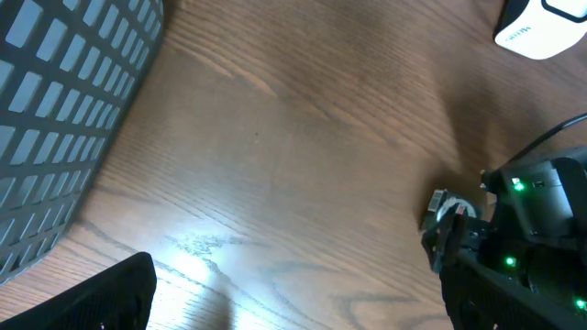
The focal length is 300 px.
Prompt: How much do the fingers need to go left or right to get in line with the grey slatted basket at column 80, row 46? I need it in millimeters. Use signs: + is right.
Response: -154

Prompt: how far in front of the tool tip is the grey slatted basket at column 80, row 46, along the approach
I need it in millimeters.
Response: 156

